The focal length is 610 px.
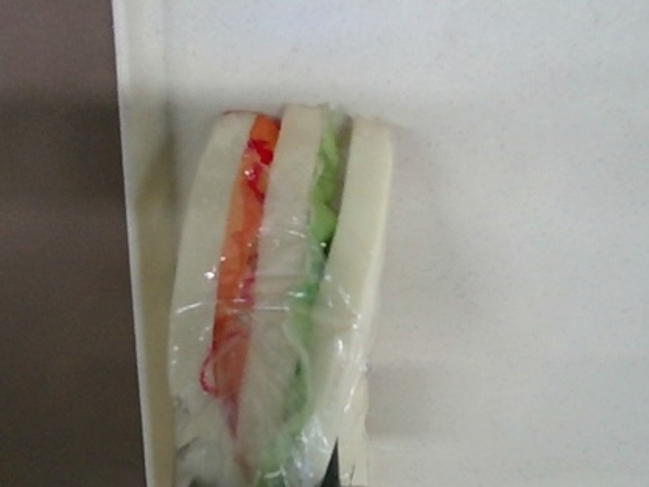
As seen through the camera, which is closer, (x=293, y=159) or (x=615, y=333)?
(x=293, y=159)

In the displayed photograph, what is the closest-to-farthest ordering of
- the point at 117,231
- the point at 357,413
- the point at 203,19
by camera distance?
the point at 357,413
the point at 203,19
the point at 117,231

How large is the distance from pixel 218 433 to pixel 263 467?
12 millimetres

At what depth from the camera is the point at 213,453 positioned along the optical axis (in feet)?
0.381

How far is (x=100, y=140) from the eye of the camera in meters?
0.189

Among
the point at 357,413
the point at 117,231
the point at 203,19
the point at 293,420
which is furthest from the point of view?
the point at 117,231

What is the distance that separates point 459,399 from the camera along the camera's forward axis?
207 millimetres

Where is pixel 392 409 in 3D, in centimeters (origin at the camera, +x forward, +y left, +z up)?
(20.8, -2.4, -5.8)

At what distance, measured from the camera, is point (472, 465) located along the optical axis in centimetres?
21.4

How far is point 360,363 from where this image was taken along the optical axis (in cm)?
13.3

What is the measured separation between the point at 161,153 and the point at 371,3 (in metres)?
0.077

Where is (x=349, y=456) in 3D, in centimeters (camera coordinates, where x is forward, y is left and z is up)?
(14.3, -0.6, -5.1)

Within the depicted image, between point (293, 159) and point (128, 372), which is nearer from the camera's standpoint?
point (293, 159)

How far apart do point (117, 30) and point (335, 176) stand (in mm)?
80

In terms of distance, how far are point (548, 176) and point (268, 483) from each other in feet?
0.415

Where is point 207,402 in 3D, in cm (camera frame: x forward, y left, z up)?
(12.3, 2.4, -3.2)

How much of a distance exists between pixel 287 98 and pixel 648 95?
10.8cm

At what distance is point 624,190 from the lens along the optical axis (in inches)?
7.28

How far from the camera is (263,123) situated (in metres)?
0.161

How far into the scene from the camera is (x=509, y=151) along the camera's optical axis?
0.601ft

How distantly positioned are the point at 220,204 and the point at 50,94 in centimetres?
8.0

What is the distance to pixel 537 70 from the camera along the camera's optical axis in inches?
6.94

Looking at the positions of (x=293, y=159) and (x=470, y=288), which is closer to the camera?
(x=293, y=159)
